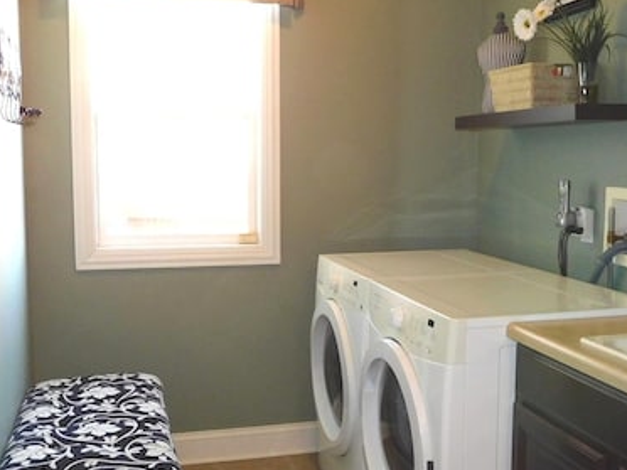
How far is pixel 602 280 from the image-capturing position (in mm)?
2569

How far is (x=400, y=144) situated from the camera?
3516 millimetres

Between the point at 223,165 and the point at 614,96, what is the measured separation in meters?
1.60

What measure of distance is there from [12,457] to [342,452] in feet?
3.73

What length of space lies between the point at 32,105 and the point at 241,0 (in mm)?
875

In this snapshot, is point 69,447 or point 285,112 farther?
point 285,112

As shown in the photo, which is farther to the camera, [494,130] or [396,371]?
[494,130]

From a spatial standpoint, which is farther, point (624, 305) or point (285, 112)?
point (285, 112)

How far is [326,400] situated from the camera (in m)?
3.15

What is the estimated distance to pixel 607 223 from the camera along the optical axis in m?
2.56

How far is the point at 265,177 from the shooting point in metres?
3.39

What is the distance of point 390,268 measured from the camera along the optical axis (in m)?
2.83

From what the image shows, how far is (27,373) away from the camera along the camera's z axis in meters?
3.08

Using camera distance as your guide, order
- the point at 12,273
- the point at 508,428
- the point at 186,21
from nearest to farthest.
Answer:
the point at 508,428, the point at 12,273, the point at 186,21

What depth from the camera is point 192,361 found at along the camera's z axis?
3.41 meters

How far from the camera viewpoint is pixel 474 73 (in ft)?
11.6

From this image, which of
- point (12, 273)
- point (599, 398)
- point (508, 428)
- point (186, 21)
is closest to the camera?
point (599, 398)

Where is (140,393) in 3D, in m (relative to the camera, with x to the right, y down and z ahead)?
(-0.56, 0.52, 2.74)

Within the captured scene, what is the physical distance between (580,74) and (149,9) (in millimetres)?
1683

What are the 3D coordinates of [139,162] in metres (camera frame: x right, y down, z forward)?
(-0.69, -0.29, 3.36)

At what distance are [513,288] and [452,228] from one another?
1176 mm

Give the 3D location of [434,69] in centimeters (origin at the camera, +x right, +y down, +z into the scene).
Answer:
(52, -71, 352)

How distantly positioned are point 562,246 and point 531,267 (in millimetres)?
277
